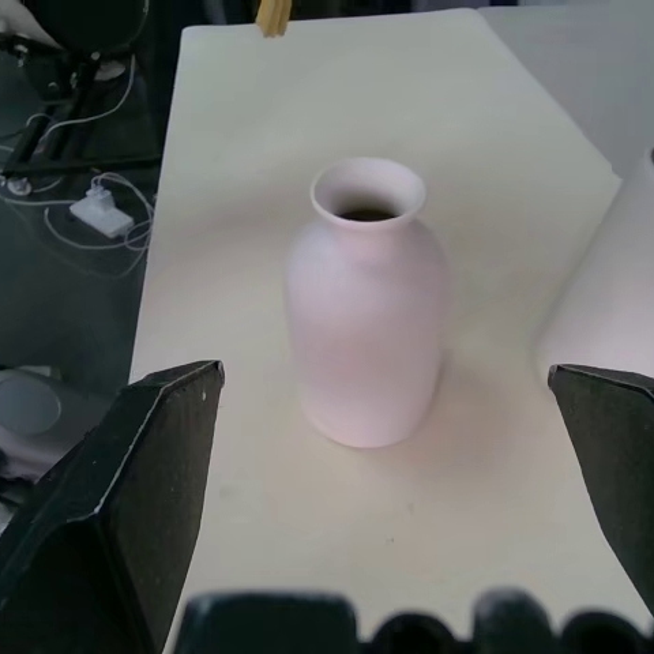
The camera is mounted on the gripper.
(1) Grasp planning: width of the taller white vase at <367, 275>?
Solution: 7.2 cm
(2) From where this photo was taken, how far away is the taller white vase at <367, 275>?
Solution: 21.5 cm
